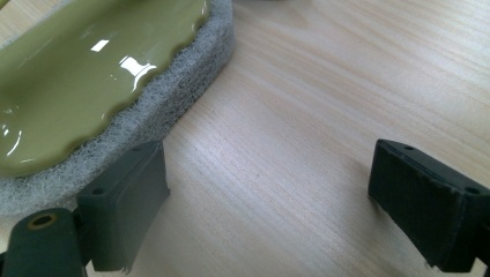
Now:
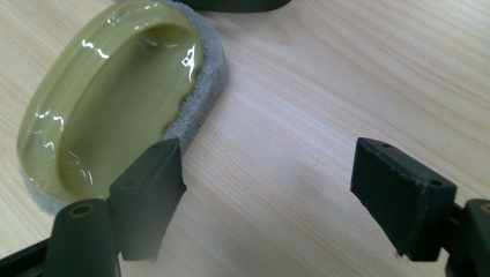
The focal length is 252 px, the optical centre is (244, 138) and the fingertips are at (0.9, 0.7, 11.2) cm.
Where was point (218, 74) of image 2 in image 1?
[225, 35]
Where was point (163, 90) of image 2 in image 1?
[153, 32]
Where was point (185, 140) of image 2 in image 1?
[172, 108]
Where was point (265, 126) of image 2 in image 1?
[278, 107]
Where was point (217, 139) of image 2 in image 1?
[215, 118]
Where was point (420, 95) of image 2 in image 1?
[466, 84]
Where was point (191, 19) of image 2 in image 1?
out of view
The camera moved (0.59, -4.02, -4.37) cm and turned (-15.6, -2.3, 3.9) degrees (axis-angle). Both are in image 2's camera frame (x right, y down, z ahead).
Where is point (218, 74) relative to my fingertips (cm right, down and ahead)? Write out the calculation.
Same point in image 1: (225, 35)
Lens distortion: small
Without the rotation = (225, 35) rotated by (15.6, 2.3, -3.9) degrees = (222, -56)
Parallax in y = -56 - 74 = -130 px
Pixels from centre = -56 - 138 = -194 px
Depth = (focal length * move down - pixels from centre * move ahead) / parallax = (252 * (-4.02) - (-194) * (-4.37)) / (-130) = (-1013.04 - 847.78) / (-130) = -1860.82 / (-130) = 14.3 cm
Right of the camera = (x - centre x) * depth / focal length = (218 - 244) * 14.3 / 252 = -1.5 cm
Down from the camera = (y - centre y) * depth / focal length = (74 - 138) * 14.3 / 252 = -3.6 cm
From the fingertips = (right, down, depth) - fingertips = (-1.5, -3.6, 14.3) - (0.9, 0.7, 11.2) = (-2.4, -4.3, 3.1) cm
Between the fingers? no
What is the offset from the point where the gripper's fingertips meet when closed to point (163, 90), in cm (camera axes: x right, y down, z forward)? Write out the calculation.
Same point in image 1: (153, 32)
Lens distortion: small
Without the rotation = (153, 32) rotated by (15.6, 2.3, -3.9) degrees = (139, -51)
Parallax in y = -51 - 90 = -141 px
Pixels from centre = -51 - 138 = -189 px
Depth = (focal length * move down - pixels from centre * move ahead) / parallax = (252 * (-4.02) - (-189) * (-4.37)) / (-141) = (-1013.04 - 825.93) / (-141) = -1838.97 / (-141) = 13.0 cm
Right of the camera = (x - centre x) * depth / focal length = (163 - 244) * 13.0 / 252 = -4.2 cm
Down from the camera = (y - centre y) * depth / focal length = (90 - 138) * 13.0 / 252 = -2.5 cm
From the fingertips = (right, down, depth) - fingertips = (-4.2, -2.5, 13.0) - (0.9, 0.7, 11.2) = (-5.1, -3.2, 1.8) cm
Between the fingers? no
